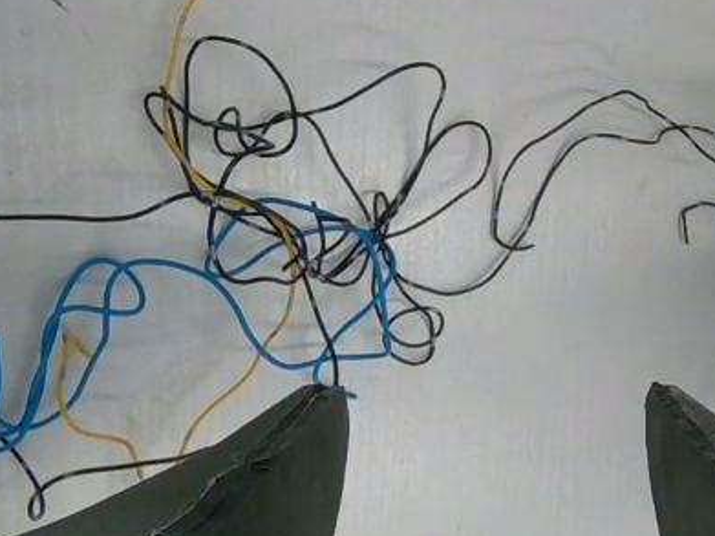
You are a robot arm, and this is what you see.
Input: Tell me the distance from the viewpoint to the surface at (189, 489). Measure in cm.
Output: 9.5
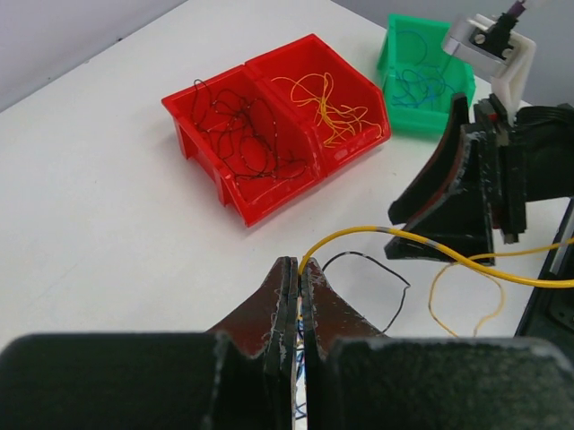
Input: Tell me the distance from the viewpoint to the surface at (278, 96). Measure in cm.
Output: 48.0
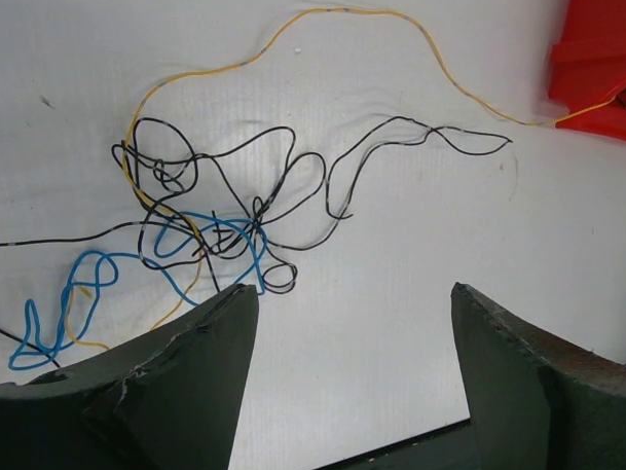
Input: Tell me the distance from the viewpoint to the surface at (43, 155). Measure in cm.
Output: 23.3
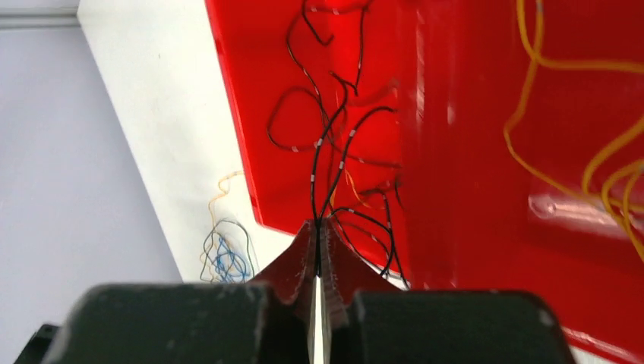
Input: Tell me the distance from the viewpoint to the surface at (20, 289). Measure in cm.
Output: 66.8
